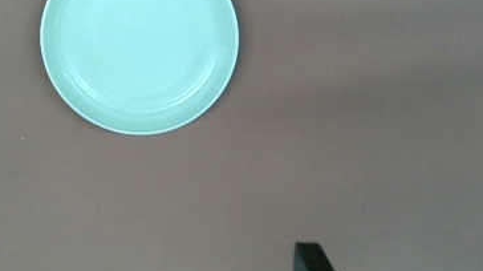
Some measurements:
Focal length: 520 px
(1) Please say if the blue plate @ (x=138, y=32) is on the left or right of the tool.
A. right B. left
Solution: B
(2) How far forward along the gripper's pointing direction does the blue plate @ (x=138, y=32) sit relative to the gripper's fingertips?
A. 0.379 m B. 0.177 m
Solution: A
